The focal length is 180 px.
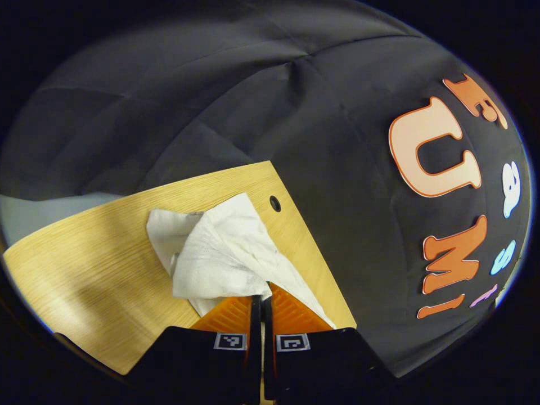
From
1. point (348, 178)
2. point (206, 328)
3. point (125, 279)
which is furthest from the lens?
point (348, 178)

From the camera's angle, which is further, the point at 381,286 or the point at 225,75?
the point at 381,286

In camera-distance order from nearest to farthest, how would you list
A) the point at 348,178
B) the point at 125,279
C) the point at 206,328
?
1. the point at 206,328
2. the point at 125,279
3. the point at 348,178

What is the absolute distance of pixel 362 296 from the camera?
68.1cm

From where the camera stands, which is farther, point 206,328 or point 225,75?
point 225,75

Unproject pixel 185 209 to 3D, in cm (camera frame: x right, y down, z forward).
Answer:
(-14.2, 1.3, 28.2)

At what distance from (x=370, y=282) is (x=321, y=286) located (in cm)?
25.7

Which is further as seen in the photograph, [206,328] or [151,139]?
[151,139]

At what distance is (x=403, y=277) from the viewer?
0.527 m

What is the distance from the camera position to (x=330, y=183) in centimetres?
59.0

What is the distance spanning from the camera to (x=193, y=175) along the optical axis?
622mm

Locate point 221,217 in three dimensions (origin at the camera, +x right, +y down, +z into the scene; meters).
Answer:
(-0.094, 0.033, 0.339)

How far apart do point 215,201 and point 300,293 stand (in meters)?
0.356

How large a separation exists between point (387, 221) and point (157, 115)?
2.660 feet

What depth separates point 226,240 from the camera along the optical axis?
0.318m

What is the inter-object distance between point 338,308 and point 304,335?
0.806 meters

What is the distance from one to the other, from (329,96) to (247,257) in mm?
550

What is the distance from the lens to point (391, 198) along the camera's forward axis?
48.7 cm

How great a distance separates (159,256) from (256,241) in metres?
0.219

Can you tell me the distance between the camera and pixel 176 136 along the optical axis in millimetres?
503

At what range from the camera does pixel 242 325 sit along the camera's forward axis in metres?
0.071

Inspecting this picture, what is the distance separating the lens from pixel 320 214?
661 millimetres

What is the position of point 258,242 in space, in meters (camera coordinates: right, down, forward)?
(-0.025, 0.101, 0.388)
